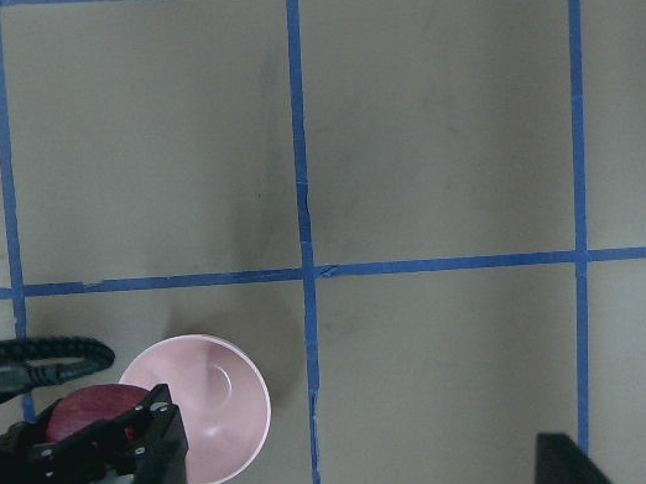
Guess how far point (171, 201) is from the lens. Use m. Number only.
0.480
So how far away from us is point (267, 472) in this picture, in m? Number only.
0.502
Estimate the distance between the camera and point (607, 134). Use m. Number only.
0.495
